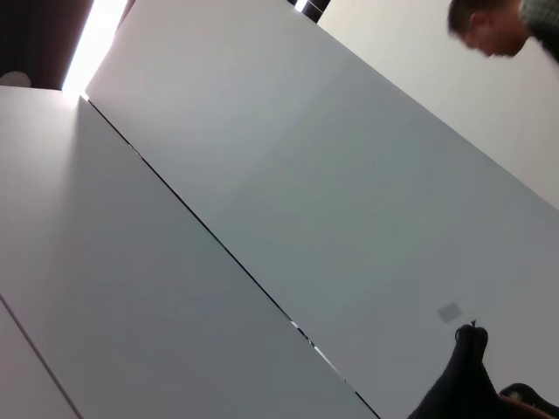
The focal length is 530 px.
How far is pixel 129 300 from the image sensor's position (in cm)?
69.8

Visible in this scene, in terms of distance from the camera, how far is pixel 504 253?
0.699m

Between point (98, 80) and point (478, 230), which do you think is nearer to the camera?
point (478, 230)

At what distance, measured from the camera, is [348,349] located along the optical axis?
796 millimetres

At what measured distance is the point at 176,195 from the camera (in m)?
0.964

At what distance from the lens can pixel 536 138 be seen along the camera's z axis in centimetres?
133.8

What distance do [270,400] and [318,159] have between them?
36.1cm

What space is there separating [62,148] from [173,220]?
221 millimetres

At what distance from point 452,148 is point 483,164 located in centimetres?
4.6

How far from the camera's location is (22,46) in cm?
257.1

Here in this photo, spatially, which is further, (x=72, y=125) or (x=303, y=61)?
(x=72, y=125)

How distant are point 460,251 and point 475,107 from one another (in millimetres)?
792

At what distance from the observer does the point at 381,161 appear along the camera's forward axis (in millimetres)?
779

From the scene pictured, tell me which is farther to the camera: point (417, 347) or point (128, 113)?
point (128, 113)

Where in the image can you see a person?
(489, 30)

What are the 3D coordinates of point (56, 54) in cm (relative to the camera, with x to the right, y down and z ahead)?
(-108.4, -78.8, 268.3)

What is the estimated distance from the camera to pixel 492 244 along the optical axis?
706 mm

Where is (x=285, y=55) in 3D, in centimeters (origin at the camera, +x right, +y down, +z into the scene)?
(1.8, -25.2, 85.7)
